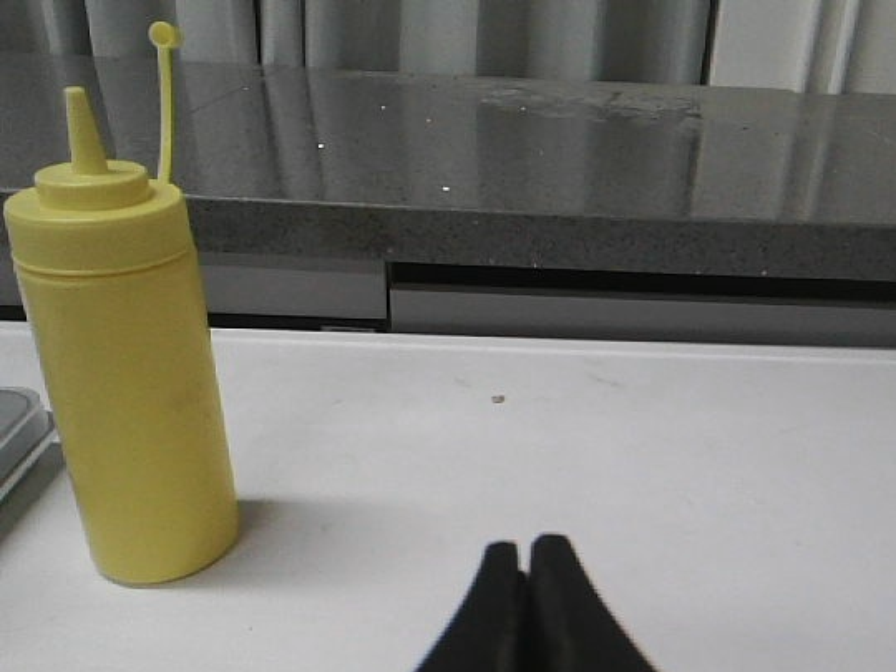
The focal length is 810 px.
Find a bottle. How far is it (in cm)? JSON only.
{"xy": [105, 258], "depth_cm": 28.5}
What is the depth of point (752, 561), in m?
0.384
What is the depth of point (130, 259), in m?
0.289
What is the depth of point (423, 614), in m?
0.347
